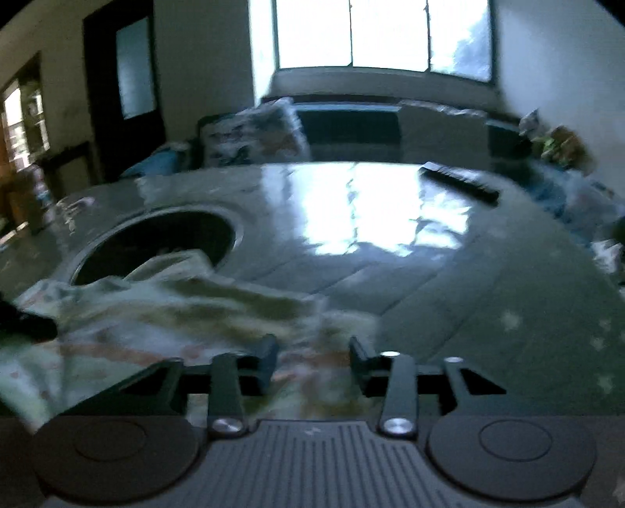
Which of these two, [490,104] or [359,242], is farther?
[490,104]

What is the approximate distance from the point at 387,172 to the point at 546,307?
1.262 ft

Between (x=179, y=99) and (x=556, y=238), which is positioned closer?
(x=556, y=238)

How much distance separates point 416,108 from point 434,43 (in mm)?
1217

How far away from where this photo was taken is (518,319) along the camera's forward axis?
0.199m

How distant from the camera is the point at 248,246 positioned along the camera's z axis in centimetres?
30.8

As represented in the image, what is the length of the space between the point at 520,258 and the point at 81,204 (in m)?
0.799

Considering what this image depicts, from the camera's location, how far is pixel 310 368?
16.2 cm

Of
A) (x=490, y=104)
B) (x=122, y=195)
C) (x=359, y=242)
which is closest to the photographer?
(x=359, y=242)

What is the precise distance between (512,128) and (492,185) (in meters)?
1.659

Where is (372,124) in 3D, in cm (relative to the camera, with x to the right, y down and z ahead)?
(37.5, -92.6, 163.0)

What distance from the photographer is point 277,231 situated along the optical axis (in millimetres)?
335

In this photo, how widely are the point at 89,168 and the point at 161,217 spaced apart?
271.0cm

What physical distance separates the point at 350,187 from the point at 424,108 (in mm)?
1463

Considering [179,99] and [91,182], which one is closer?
[179,99]

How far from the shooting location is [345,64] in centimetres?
210.9

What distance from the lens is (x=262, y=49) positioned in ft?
5.718

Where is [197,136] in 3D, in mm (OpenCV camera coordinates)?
(-864, -1012, 1886)

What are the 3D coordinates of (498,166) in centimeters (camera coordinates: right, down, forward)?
(122.9, -69.9, 154.7)

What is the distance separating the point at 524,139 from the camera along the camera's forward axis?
4.698ft

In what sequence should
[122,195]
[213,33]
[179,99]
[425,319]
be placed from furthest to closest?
[179,99] > [213,33] > [122,195] > [425,319]

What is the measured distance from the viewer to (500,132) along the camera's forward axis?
1466 millimetres

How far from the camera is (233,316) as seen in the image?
0.189 metres
